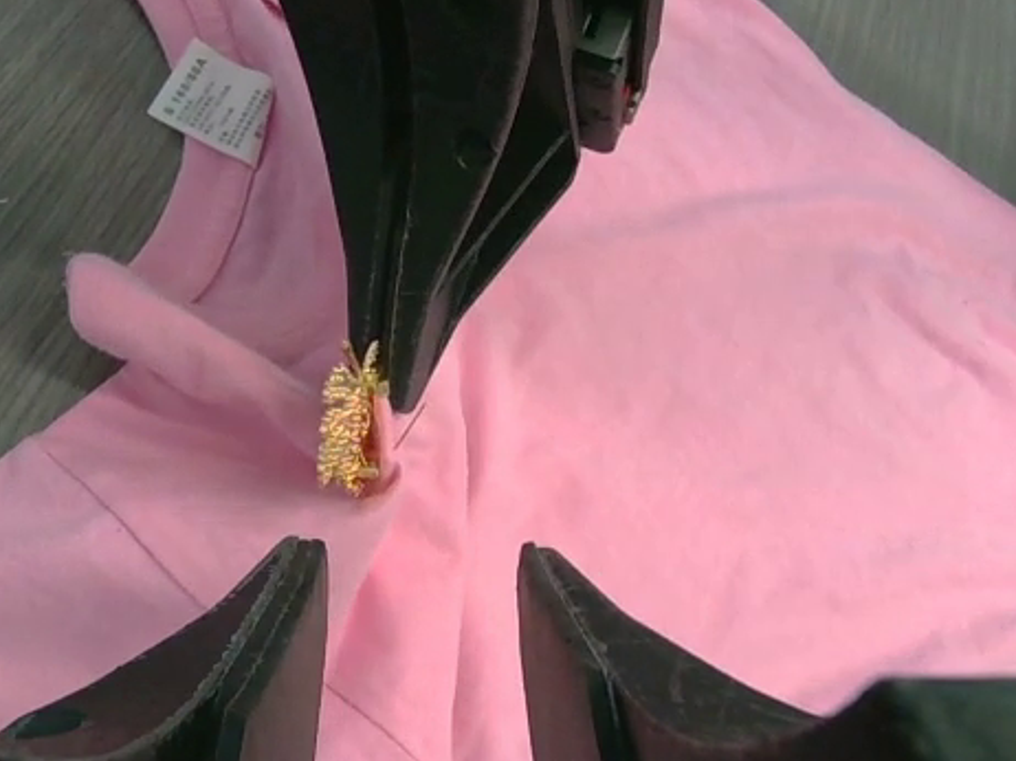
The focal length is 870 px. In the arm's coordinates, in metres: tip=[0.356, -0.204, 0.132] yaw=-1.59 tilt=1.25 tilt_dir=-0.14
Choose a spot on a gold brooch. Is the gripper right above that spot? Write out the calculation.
Gold brooch: pixel (355, 385)
Spot straight below the gripper: (284, 645)
Gap right in the image ~ -0.001 m
Gap up in the image ~ 0.051 m
Image right, in the arm's axes = (cos(yaw), sin(yaw)) = (cos(-1.59), sin(-1.59)) = (-0.019, -1.000)
Image up, in the arm's axes = (-sin(yaw), cos(yaw)) = (1.000, -0.019)
Move = gap right * image right + gap up * image up = -0.001 * (-0.019, -1.000) + 0.051 * (1.000, -0.019) = (0.051, 0.000) m
Target = tip + move = (0.356, -0.204) + (0.051, 0.000) = (0.407, -0.204) m
Distance to move = sqrt(0.051**2 + 0.000**2) = 0.051 m
Lined up (within 0.02 m)? 0.051 >= 0.02, so no
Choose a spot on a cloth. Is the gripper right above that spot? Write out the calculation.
Cloth: pixel (814, 399)
Spot straight below the gripper: (284, 645)
Gap right in the image ~ 0.217 m
Gap up in the image ~ 0.112 m
Image right, in the arm's axes = (cos(yaw), sin(yaw)) = (cos(-1.59), sin(-1.59)) = (-0.019, -1.000)
Image up, in the arm's axes = (-sin(yaw), cos(yaw)) = (1.000, -0.019)
Move = gap right * image right + gap up * image up = 0.217 * (-0.019, -1.000) + 0.112 * (1.000, -0.019) = (0.108, -0.219) m
Target = tip + move = (0.356, -0.204) + (0.108, -0.219) = (0.464, -0.423) m
Distance to move = sqrt(0.108**2 + (-0.219)**2) = 0.244 m
Lined up (within 0.02 m)? 0.244 >= 0.02, so no
